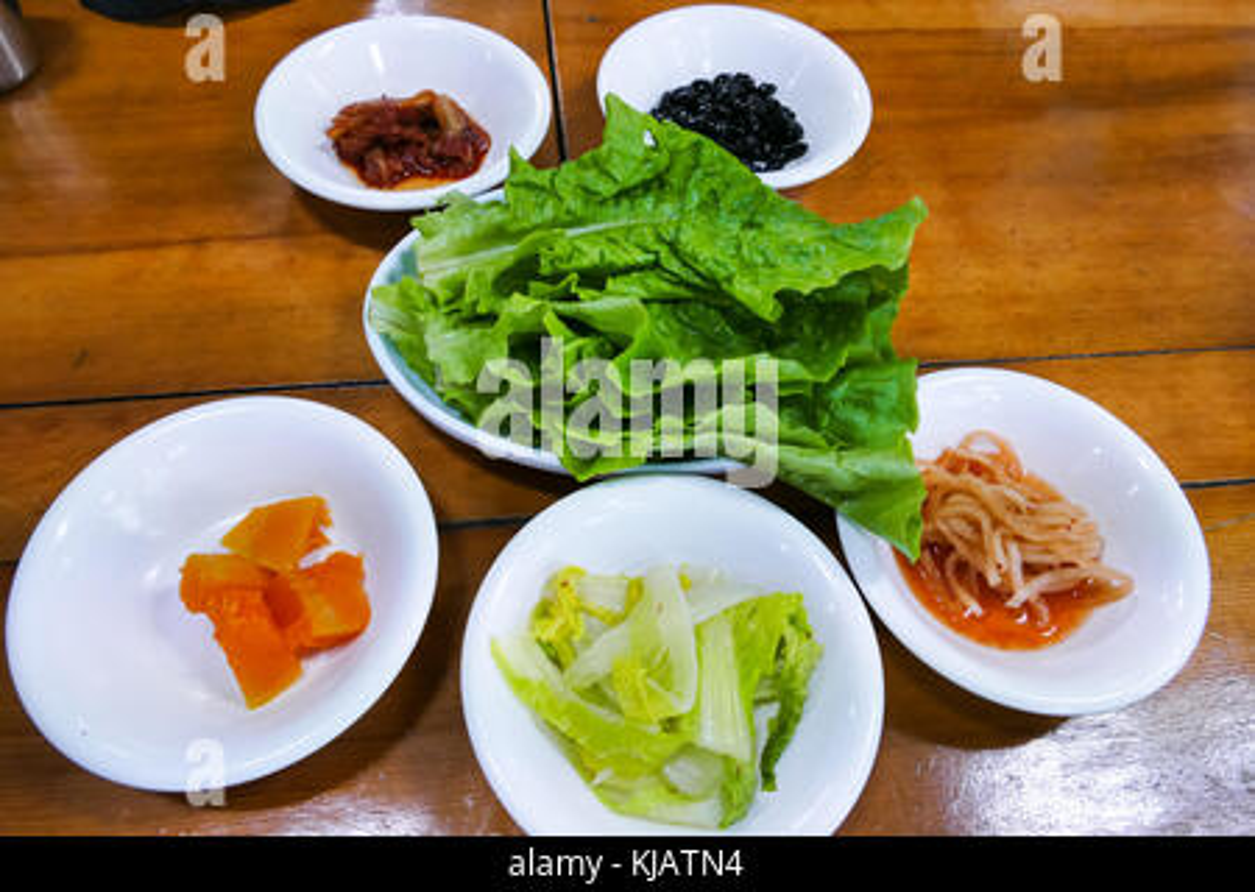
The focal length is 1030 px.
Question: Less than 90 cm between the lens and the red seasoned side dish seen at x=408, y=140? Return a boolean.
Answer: true

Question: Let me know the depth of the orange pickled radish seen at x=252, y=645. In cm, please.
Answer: Roughly 29.0 cm.

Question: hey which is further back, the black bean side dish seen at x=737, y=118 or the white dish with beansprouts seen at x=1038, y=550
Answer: the black bean side dish

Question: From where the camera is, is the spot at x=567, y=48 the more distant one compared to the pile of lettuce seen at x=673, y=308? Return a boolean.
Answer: true

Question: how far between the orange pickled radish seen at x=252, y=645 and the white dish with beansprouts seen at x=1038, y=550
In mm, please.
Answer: Just about 238 mm.

